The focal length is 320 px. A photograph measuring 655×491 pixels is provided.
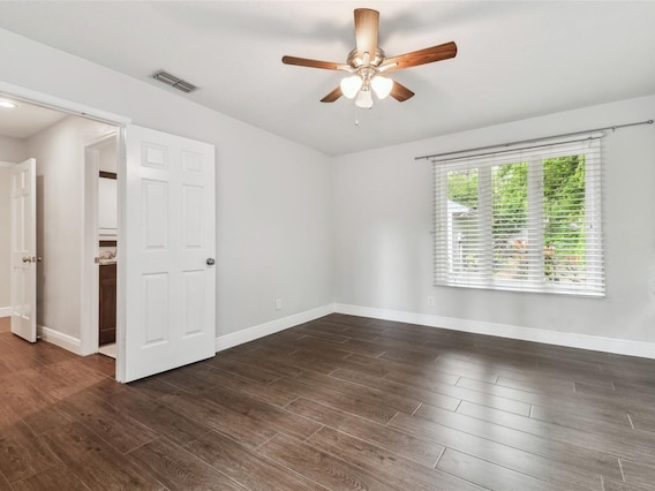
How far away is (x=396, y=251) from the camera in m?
4.77

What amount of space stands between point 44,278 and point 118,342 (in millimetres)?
2142

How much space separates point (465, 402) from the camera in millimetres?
2386

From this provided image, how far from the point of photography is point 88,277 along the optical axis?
3.43 meters

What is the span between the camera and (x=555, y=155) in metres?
3.65

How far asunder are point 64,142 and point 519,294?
5695 millimetres

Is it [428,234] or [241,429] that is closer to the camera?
[241,429]

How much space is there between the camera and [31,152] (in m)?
4.39

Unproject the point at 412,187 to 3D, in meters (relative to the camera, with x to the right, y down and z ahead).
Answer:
(1.21, -0.83, 4.62)

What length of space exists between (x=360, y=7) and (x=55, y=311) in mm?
4458

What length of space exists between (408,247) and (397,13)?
10.2 feet

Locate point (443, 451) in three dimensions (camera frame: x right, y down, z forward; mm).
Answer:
(656, 1165, 1830)

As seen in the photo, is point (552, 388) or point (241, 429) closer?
point (241, 429)

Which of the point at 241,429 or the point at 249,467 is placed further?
the point at 241,429

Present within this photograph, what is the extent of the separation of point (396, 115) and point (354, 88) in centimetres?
161

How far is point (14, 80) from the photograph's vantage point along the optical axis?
7.17 feet

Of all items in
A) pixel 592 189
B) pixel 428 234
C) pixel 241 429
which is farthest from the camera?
pixel 428 234

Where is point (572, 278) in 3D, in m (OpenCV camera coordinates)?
(2.69, 0.36, 3.56)

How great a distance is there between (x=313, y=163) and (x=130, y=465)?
417 centimetres

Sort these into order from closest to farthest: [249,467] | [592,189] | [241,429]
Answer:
[249,467] → [241,429] → [592,189]

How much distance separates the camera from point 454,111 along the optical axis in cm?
352

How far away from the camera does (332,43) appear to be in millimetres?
2307

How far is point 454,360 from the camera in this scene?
3218 mm
